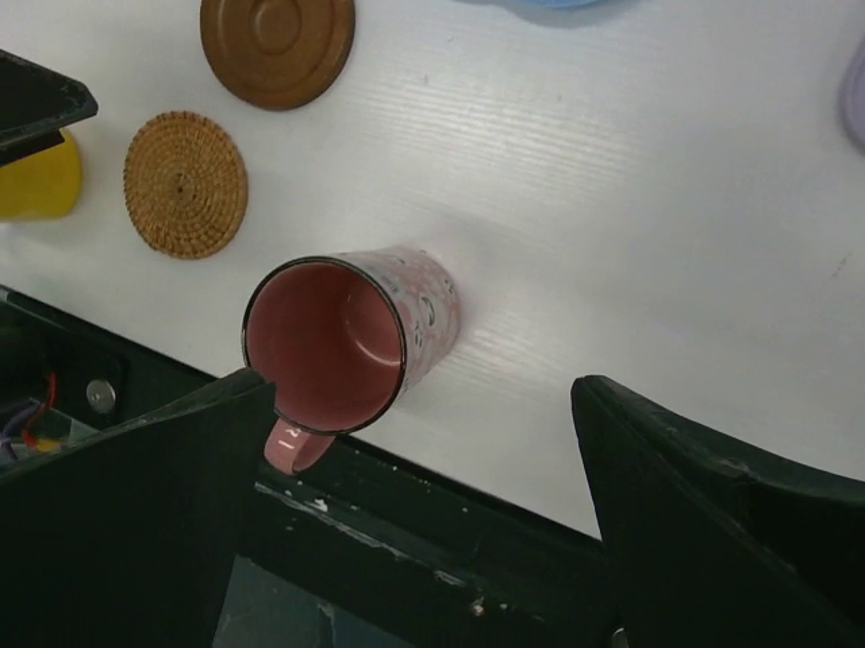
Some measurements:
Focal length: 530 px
[request] Find x, y, z, in cm, such that the mug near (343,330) is at the fingertip point plus (x, y, z) along the camera axes x right, y down, z forward.
[reply] [-5.5, -1.2, 21.3]
